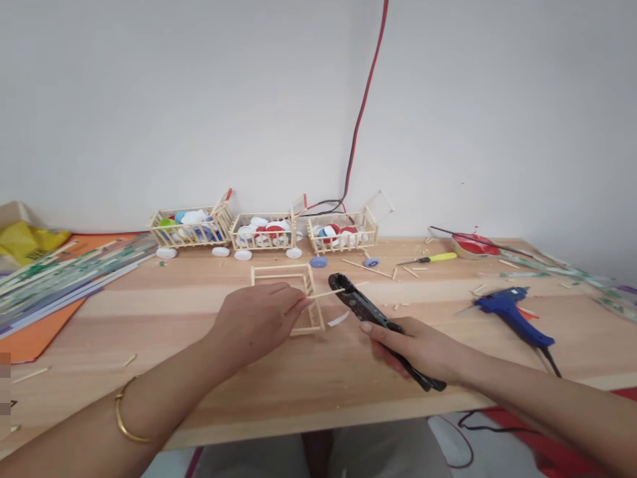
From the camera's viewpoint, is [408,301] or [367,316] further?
[408,301]

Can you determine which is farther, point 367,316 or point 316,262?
point 316,262

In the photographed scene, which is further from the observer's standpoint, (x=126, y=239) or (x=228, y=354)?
(x=126, y=239)

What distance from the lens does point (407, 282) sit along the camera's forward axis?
450mm

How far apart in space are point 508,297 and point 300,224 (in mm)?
419

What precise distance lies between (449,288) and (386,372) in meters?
0.238

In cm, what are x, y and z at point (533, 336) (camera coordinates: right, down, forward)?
(32.4, 19.4, 36.5)

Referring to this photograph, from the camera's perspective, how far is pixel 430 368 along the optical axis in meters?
0.240

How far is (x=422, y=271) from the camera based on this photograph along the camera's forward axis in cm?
48.3

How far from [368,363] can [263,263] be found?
0.883 feet

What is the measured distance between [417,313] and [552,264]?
0.426 m

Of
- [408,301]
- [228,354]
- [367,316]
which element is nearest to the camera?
[228,354]

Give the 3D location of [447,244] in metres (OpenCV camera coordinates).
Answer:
(0.323, 0.015, 0.583)

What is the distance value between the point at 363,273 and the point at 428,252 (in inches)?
7.64

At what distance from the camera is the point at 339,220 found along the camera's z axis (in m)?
0.487

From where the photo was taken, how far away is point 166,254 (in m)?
0.421

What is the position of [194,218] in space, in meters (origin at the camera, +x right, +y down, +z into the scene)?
(-0.221, -0.049, 0.399)

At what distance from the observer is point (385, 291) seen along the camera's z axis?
0.422 metres

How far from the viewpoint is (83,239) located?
443 millimetres

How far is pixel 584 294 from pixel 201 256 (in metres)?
0.776

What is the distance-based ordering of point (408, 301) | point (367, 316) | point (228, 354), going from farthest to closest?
1. point (408, 301)
2. point (367, 316)
3. point (228, 354)

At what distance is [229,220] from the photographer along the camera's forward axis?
1.371ft

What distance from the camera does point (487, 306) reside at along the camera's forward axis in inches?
15.91
